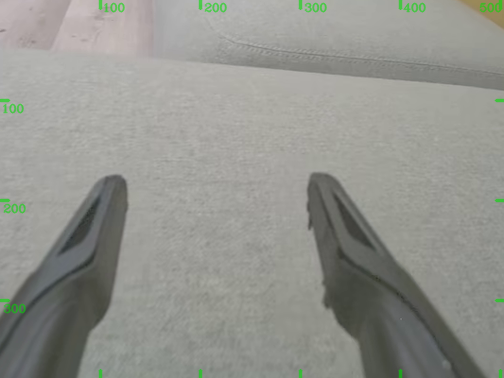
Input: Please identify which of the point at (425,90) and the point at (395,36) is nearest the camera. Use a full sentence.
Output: Weighing the point at (425,90) against the point at (395,36) for camera distance, the nearer is the point at (425,90).
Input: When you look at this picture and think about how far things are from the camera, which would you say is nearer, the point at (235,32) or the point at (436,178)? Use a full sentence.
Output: Between the point at (235,32) and the point at (436,178), the one more in the foreground is the point at (436,178).
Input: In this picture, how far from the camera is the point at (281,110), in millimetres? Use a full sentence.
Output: The point at (281,110) has a depth from the camera of 323mm.
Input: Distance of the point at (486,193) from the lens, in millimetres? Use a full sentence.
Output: The point at (486,193) has a depth from the camera of 283mm.
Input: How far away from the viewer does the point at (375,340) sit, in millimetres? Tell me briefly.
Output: Measured from the camera, the point at (375,340) is 77mm away.
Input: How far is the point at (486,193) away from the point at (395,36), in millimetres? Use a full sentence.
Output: Between the point at (486,193) and the point at (395,36), the distance is 397mm.
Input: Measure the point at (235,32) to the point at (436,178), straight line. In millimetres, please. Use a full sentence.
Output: Measured in 3D, the distance from the point at (235,32) to the point at (436,178) is 361mm.
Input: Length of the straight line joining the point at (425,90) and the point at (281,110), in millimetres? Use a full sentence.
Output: Measured point to point, the point at (425,90) and the point at (281,110) are 176mm apart.
